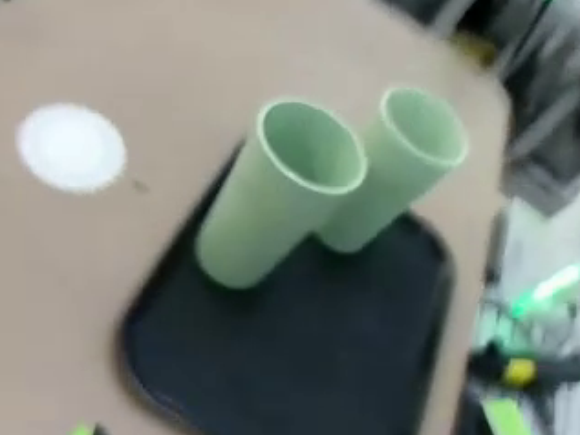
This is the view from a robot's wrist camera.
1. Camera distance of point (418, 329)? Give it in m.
0.636 metres
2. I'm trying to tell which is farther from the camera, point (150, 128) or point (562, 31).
point (562, 31)
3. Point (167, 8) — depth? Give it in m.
0.754 metres
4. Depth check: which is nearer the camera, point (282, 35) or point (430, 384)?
point (430, 384)
